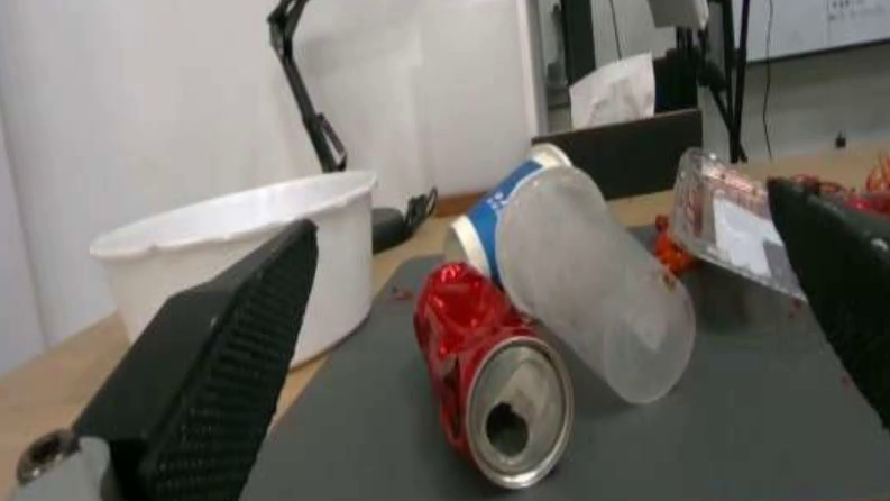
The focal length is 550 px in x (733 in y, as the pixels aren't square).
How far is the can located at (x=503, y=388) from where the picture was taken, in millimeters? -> Approximately 251 millimeters.
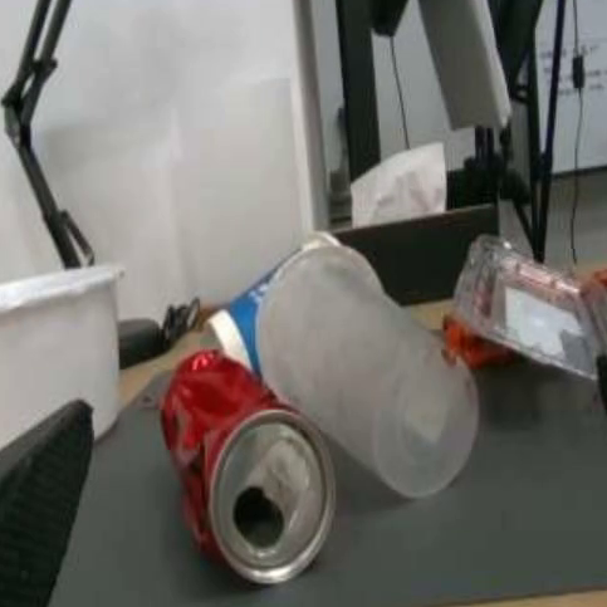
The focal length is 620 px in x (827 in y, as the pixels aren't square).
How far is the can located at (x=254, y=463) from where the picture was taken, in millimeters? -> Approximately 245 millimeters.
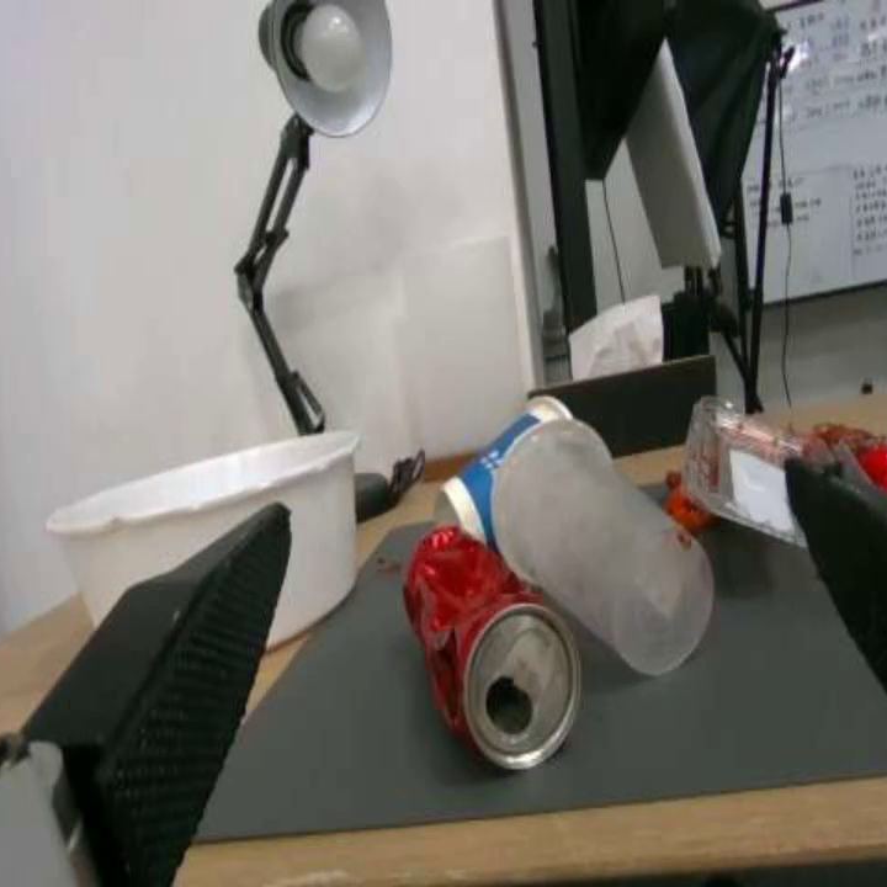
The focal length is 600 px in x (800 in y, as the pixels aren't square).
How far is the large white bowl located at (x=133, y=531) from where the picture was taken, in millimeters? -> Approximately 366 millimeters.
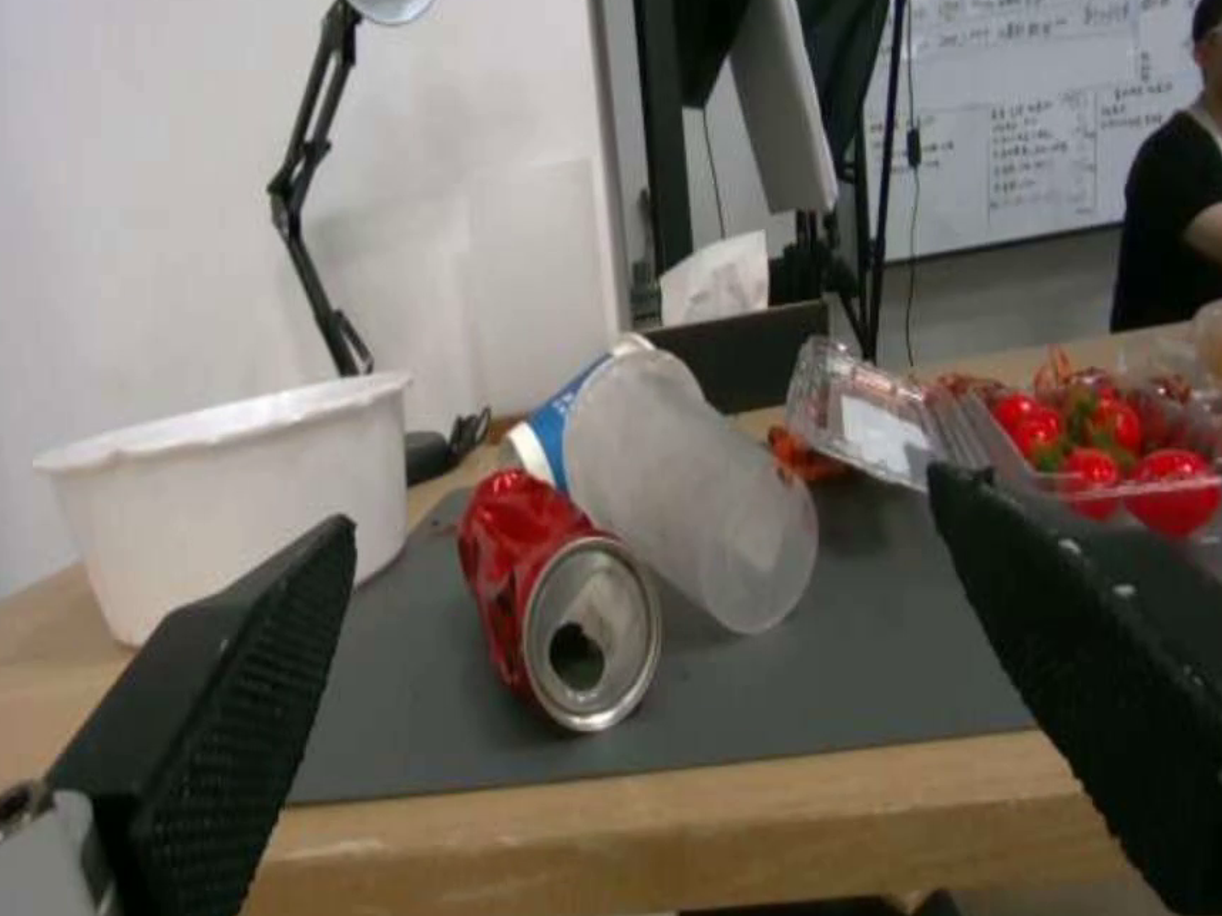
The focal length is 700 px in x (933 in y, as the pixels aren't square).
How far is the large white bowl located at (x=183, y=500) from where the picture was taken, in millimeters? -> Approximately 363 millimeters.
